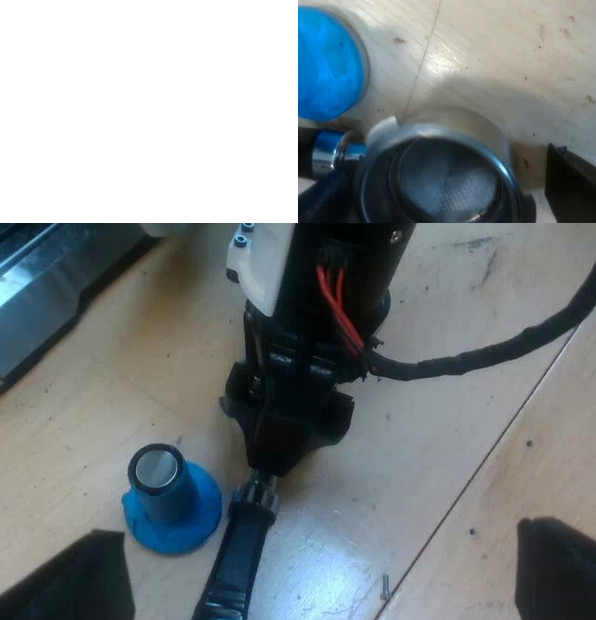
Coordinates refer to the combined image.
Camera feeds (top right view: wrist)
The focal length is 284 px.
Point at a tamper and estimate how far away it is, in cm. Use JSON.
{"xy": [326, 65], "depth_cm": 11.2}
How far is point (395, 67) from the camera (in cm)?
12.5
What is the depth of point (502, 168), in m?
0.089
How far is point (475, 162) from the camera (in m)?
0.116
